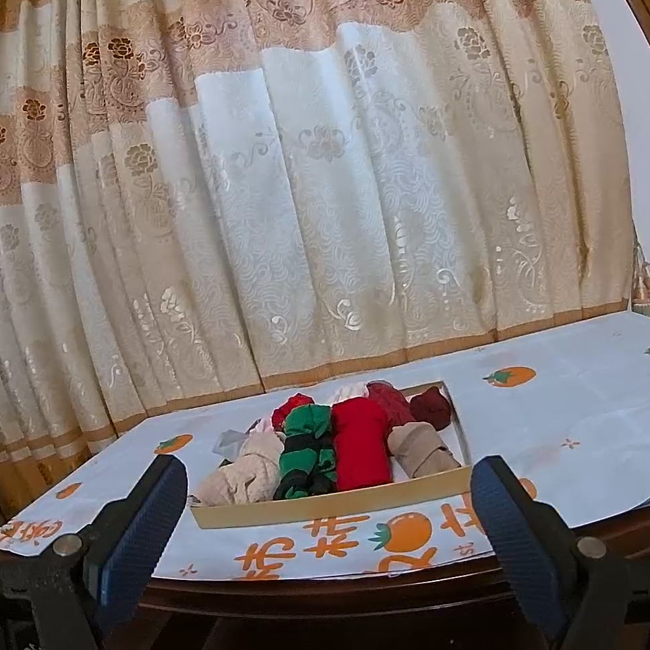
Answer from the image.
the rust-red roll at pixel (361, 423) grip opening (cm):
5.7
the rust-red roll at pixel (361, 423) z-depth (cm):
47.2
